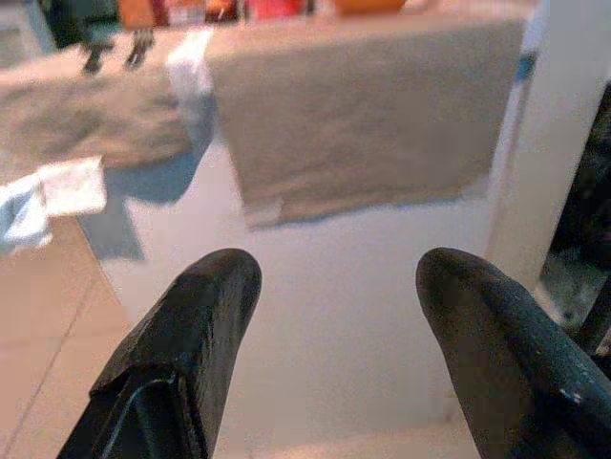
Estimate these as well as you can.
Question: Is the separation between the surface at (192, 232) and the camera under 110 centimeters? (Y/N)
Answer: Y

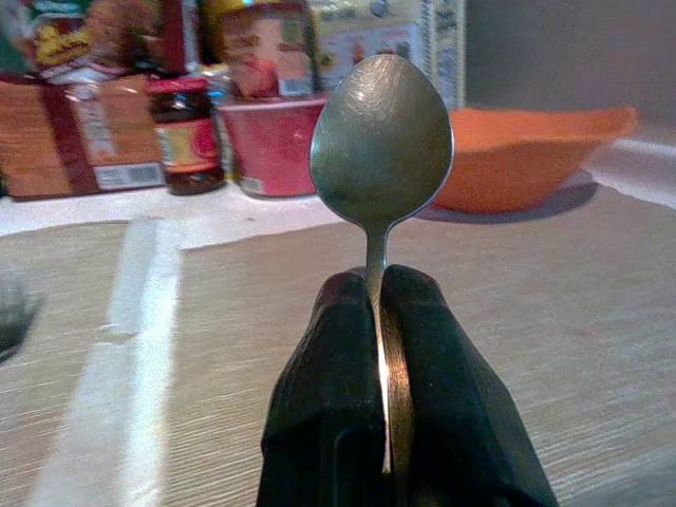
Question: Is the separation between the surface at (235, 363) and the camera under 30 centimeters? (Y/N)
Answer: Y

